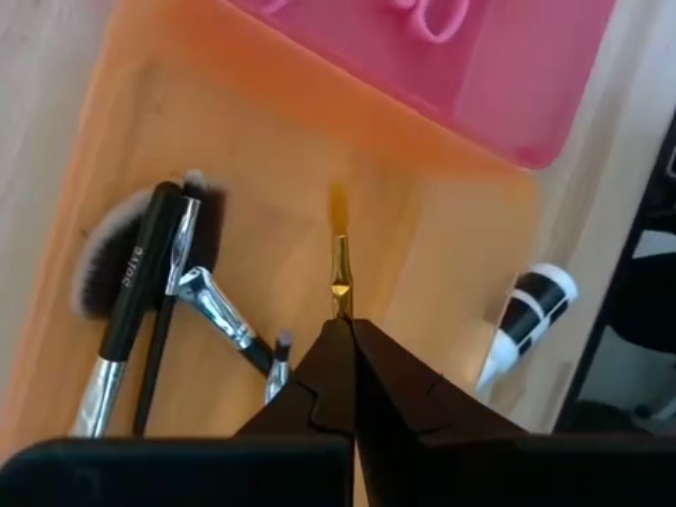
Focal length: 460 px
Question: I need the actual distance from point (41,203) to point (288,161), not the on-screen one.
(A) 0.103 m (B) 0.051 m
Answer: A

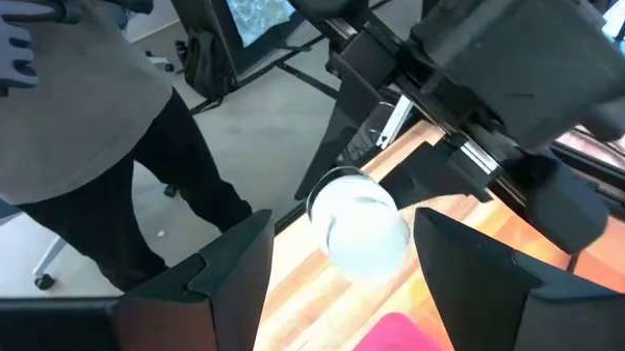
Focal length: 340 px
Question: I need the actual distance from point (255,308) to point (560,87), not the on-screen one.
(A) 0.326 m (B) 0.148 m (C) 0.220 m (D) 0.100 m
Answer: D

